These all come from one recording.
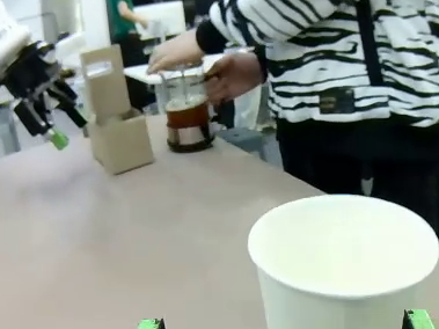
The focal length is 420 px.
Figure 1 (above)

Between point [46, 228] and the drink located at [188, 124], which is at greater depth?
The drink located at [188, 124]

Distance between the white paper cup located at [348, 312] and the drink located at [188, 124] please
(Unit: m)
0.678m

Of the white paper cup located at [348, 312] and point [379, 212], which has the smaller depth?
The white paper cup located at [348, 312]

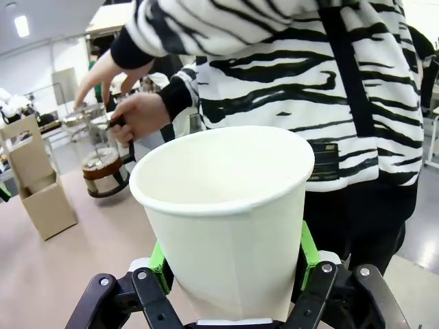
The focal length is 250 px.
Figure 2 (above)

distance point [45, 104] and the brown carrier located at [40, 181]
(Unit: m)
5.862m

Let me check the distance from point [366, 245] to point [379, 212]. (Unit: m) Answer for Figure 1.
0.020m

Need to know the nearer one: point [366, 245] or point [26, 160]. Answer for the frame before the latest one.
Point [366, 245]

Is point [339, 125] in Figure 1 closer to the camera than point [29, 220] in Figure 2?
No

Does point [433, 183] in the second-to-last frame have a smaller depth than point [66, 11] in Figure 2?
Yes

